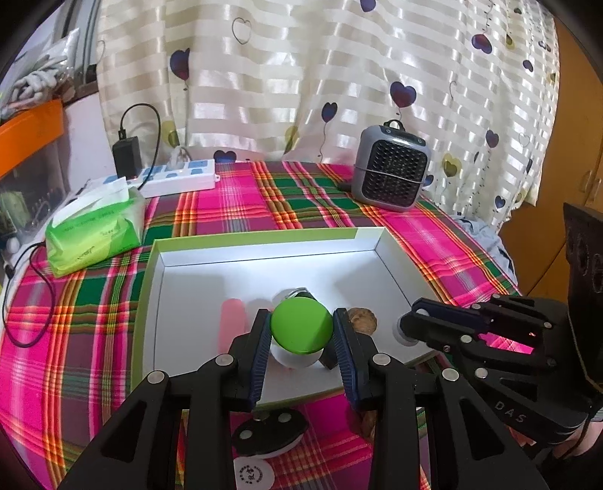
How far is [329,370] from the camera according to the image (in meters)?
0.157

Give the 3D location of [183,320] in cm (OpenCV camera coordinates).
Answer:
(-9.6, 5.3, 16.7)

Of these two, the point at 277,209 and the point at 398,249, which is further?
the point at 277,209

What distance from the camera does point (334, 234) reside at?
23.6 centimetres

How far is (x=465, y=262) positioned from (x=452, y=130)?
434 millimetres

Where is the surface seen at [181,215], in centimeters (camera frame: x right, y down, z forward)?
(-15.7, -5.3, 27.2)

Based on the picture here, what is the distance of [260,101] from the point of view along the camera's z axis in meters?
0.346

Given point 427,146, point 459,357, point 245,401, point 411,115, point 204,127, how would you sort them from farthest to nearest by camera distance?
1. point 411,115
2. point 204,127
3. point 427,146
4. point 459,357
5. point 245,401

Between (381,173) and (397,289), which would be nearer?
(397,289)

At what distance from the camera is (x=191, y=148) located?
37.2cm

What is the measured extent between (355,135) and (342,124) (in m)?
0.046

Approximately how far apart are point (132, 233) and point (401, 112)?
0.572 m

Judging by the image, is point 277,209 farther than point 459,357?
Yes

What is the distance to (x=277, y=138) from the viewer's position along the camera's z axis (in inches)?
16.47

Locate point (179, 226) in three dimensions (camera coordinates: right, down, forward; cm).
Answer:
(-14.9, -3.6, 25.4)

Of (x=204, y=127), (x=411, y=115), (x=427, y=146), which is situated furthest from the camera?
(x=411, y=115)

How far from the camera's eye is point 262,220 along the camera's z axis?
0.289 meters

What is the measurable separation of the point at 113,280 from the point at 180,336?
107mm

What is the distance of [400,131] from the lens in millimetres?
292

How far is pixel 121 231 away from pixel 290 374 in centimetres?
21.7

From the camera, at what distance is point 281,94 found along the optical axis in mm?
351

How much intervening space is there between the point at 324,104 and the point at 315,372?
43.3 centimetres

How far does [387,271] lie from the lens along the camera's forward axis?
24.8 centimetres
